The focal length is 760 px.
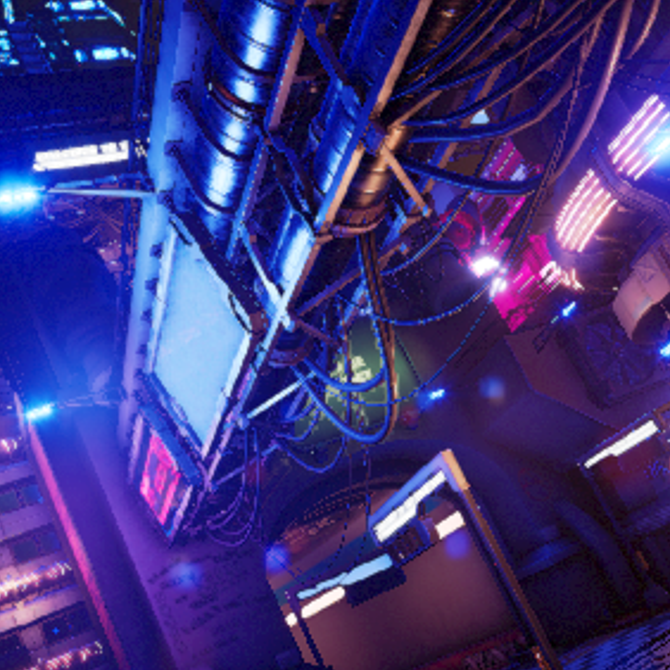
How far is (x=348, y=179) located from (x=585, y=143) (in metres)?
3.98

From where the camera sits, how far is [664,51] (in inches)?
472

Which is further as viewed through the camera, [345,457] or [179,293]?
[345,457]

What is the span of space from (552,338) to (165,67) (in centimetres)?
2369

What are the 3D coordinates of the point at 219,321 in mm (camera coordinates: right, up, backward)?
(-2465, 150, -16802)

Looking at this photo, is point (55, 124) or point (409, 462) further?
point (55, 124)

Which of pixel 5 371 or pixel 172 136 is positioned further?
pixel 5 371

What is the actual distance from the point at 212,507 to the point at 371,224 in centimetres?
1619

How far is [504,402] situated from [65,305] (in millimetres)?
19468

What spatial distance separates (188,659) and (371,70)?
77.0 feet

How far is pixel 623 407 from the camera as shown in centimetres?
3396

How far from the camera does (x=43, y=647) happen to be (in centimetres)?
3768

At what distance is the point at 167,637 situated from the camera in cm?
2785

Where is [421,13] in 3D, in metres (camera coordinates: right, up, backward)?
(1.10, 3.87, -10.27)

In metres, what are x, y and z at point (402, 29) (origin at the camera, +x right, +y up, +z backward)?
(0.88, 3.75, -10.48)

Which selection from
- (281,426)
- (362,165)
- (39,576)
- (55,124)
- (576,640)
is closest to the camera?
(362,165)

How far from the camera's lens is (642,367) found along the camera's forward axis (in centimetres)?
3495

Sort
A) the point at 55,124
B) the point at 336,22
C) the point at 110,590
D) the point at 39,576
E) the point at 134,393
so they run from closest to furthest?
1. the point at 336,22
2. the point at 134,393
3. the point at 110,590
4. the point at 39,576
5. the point at 55,124

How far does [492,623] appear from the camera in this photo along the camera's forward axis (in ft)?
134

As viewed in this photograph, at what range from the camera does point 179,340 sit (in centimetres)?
1911

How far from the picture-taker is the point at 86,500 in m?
32.5

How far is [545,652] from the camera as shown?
1538cm

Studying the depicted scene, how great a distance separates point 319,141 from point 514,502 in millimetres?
26054
